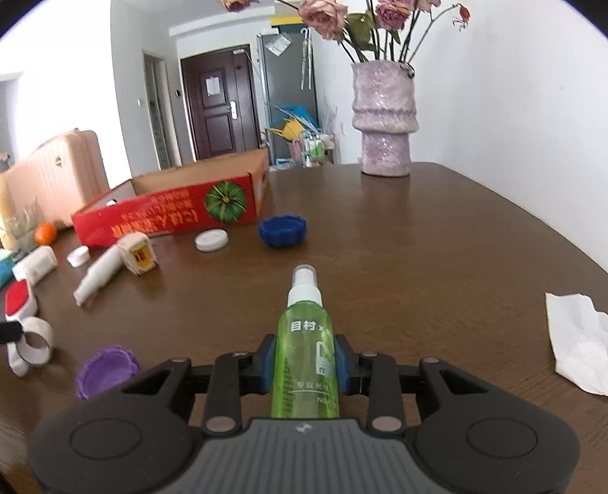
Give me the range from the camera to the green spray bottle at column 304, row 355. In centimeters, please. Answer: Around 11.9 cm.
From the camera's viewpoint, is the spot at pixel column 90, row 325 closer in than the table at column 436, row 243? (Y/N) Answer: Y.
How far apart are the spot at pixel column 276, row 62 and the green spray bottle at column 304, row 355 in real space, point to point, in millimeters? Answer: Around 3151 mm.
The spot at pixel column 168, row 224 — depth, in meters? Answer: Around 0.366 m.
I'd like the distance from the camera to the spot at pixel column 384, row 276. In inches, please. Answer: Around 10.0 in.
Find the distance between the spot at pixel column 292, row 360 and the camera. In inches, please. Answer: Around 4.6 in.
